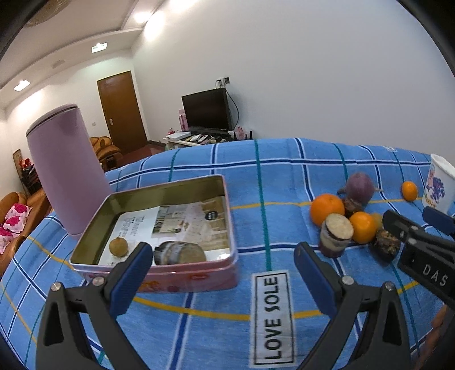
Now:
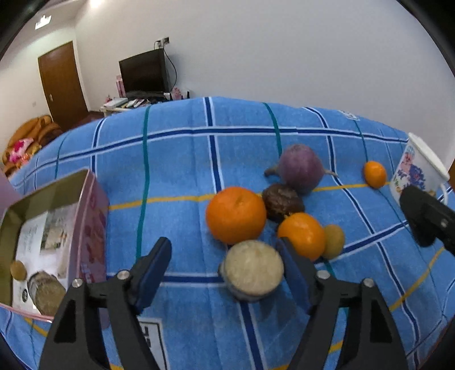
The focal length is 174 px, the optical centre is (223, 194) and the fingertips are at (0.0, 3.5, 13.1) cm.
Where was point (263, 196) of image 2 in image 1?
[342, 200]
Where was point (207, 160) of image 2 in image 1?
[302, 181]
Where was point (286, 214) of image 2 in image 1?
[354, 211]
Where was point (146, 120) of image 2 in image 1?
[257, 150]
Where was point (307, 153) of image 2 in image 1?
[364, 179]
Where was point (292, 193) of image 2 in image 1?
[356, 201]
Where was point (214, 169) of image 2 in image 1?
[307, 187]
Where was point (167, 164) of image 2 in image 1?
[276, 181]
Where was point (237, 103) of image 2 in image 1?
[317, 143]
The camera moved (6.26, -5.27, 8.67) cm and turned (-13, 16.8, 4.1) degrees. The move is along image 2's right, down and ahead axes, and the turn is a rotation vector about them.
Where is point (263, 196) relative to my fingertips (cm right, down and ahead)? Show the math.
Same point in image 1: (342, 200)
Lens distortion: large, but it mostly cancels out here
Corrected for the turn = (342, 200) rotated by (13, -16.8, -4.1) degrees = (278, 156)
Shift in y = 156 - 196 = -40 px
Pixels from centre = 156 - 194 = -38 px
Depth = (focal length · move down - pixels from centre · move ahead) / shift = (174 · (-5.27) - (-38) · 8.67) / (-40) = (-916.98 - (-329.46)) / (-40) = -587.52 / (-40) = 14.7 cm
Right of the camera = (x - centre x) · depth / focal length = (263 - 223) · 14.7 / 174 = 3.4 cm
Down from the camera = (y - centre y) · depth / focal length = (196 - 194) · 14.7 / 174 = 0.2 cm
From the fingertips = (right, down, depth) - fingertips = (3.4, 0.2, 14.7) - (0.0, 3.5, 13.1) = (3.4, -3.3, 1.6) cm
Between the fingers? no
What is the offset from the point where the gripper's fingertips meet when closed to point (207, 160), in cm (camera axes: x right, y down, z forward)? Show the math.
Same point in image 1: (302, 181)
Lens distortion: too large to triangulate
Estimated depth ≈ 19.0 cm
Right of the camera = (x - centre x) · depth / focal length = (207 - 223) · 19.0 / 174 = -1.7 cm
Down from the camera = (y - centre y) · depth / focal length = (160 - 194) · 19.0 / 174 = -3.7 cm
From the fingertips = (right, down, depth) - fingertips = (-1.7, -3.7, 19.0) - (0.0, 3.5, 13.1) = (-1.7, -7.2, 5.9) cm
Between the fingers? no
